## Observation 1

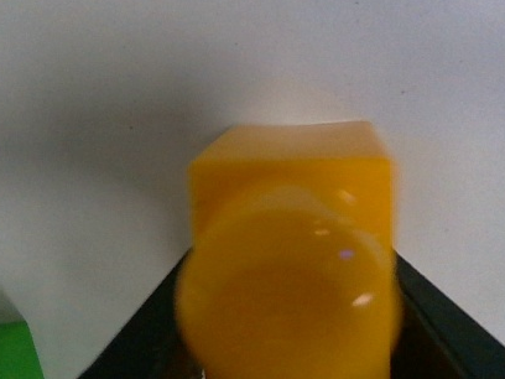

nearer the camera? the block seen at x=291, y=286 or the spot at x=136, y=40 block seen at x=291, y=286
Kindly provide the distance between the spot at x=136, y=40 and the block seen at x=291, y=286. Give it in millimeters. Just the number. 68
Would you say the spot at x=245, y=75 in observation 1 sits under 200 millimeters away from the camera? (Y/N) Y
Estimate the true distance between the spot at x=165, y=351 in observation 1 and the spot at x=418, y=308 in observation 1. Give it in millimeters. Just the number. 39
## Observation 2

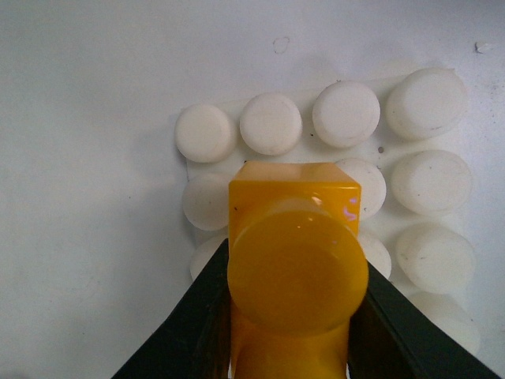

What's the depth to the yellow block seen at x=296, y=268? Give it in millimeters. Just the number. 62
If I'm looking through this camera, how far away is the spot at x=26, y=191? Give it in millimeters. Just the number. 189
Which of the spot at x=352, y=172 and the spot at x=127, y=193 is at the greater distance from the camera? spot at x=127, y=193
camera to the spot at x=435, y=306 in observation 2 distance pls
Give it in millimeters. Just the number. 138
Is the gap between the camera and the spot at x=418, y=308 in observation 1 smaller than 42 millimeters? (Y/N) N
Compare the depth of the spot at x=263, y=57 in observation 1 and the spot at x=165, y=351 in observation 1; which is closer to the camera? spot at x=165, y=351 in observation 1
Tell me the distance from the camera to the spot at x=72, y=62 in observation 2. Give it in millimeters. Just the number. 175
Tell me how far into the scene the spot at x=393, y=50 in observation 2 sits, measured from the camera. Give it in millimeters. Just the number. 147
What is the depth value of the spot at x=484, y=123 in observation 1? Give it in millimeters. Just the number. 100
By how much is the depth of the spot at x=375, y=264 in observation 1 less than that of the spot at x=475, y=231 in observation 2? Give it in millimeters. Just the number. 82
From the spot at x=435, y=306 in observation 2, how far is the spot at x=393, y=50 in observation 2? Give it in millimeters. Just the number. 119
